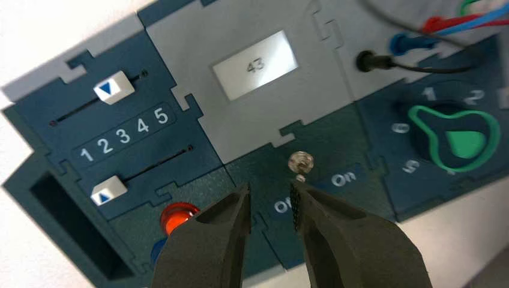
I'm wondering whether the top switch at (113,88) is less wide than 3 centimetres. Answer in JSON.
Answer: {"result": true}
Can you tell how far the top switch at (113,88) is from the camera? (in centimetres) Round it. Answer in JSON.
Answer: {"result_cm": 15}
